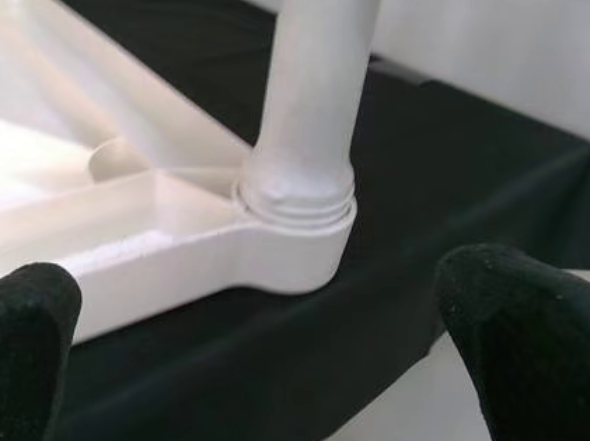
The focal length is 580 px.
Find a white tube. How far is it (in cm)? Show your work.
Location: (296, 184)
Endpoints: (272, 60), (363, 75)
Span in the image = √((363 - 272)² + (75 - 60)²) = 92 px
Real span ≈ 3.7 cm
Distance from the camera = focal length · real span / span in the image = 580 · 3.7 / 92 = 23.3 cm
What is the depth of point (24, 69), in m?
0.365
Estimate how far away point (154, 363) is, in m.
0.223
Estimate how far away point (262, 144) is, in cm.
25.0
